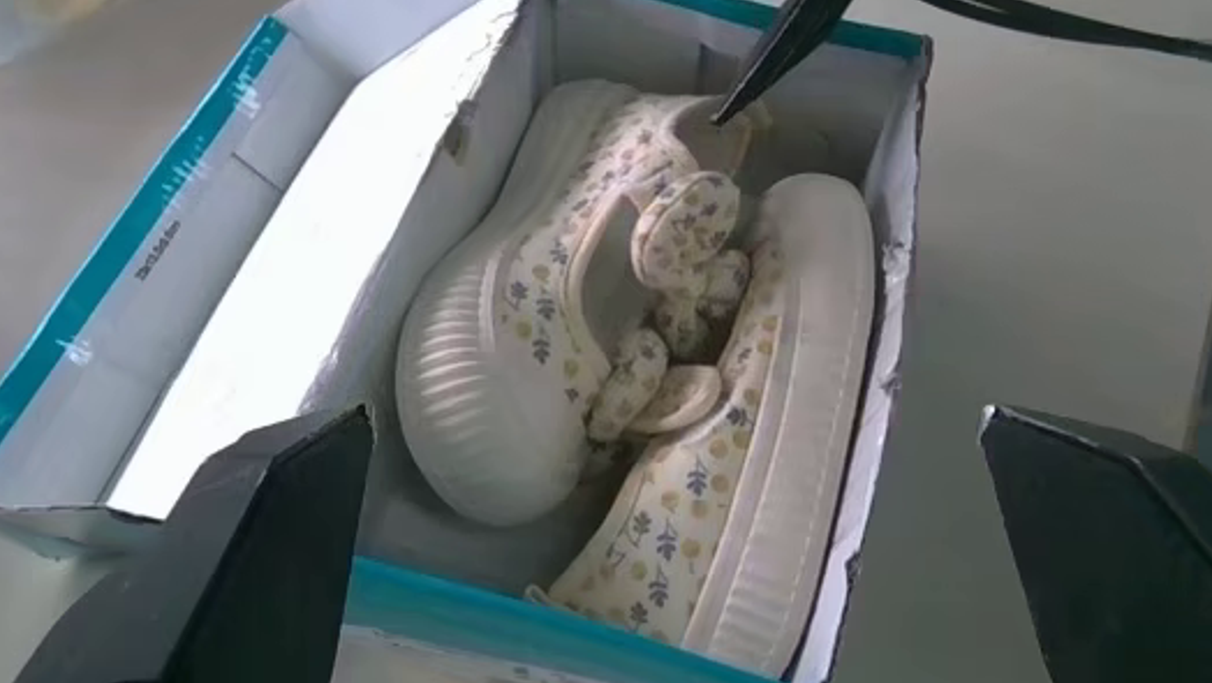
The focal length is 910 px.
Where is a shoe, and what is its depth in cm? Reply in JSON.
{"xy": [530, 360], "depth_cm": 25.3}
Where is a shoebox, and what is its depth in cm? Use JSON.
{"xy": [361, 89], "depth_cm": 34.7}
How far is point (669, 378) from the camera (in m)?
0.270
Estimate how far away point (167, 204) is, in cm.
28.5
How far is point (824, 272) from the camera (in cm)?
26.7
